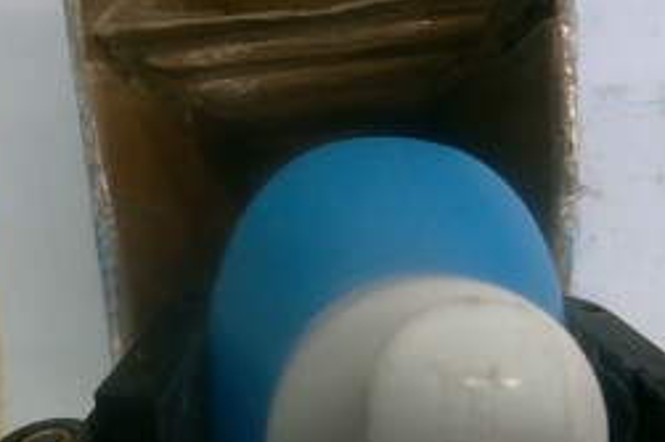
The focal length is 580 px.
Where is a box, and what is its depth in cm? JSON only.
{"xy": [245, 67], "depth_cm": 16.8}
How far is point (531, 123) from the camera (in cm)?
13.2
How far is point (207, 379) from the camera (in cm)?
8.7
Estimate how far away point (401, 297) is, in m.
0.07
